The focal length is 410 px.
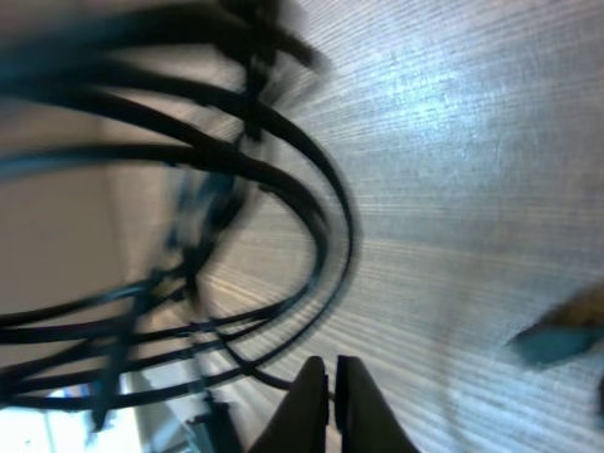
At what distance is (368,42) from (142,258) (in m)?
0.58

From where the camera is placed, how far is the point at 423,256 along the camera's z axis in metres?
0.19

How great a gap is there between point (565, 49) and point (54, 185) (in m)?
0.89

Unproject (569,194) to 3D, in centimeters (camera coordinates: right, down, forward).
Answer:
(9.2, -1.1, 13.2)

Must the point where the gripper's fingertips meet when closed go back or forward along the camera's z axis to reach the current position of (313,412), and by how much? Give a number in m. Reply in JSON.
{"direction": "back", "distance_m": 0.028}

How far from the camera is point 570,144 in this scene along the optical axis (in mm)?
129

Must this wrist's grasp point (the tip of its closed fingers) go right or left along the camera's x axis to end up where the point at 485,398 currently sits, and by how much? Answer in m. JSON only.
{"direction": "right", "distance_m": 0.073}

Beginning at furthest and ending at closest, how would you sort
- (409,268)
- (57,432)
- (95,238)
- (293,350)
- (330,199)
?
(57,432) > (95,238) > (293,350) > (330,199) > (409,268)

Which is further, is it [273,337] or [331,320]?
[273,337]

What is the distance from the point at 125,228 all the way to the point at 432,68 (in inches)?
27.47

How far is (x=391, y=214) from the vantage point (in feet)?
0.67

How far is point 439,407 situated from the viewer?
19.7cm

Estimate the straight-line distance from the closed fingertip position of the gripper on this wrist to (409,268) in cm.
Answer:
11.5

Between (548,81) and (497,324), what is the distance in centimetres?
9.5

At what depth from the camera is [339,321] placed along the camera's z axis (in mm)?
256

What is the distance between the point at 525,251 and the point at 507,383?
2.29 inches

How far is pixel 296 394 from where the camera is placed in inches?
2.85

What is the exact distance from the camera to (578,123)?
126mm

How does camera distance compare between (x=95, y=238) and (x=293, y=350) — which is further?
(x=95, y=238)

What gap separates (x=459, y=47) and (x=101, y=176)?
0.84m

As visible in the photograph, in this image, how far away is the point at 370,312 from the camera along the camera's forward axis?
23.0cm

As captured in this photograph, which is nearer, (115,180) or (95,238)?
(115,180)

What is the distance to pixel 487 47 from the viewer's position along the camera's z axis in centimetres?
14.8

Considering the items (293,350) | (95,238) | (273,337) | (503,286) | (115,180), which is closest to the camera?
(503,286)

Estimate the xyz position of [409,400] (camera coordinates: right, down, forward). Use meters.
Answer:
(0.058, 0.094, 0.215)

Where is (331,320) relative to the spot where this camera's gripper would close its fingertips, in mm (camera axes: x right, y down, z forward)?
(12, 26, 169)

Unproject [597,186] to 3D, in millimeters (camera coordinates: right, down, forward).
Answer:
(96, -13, 124)
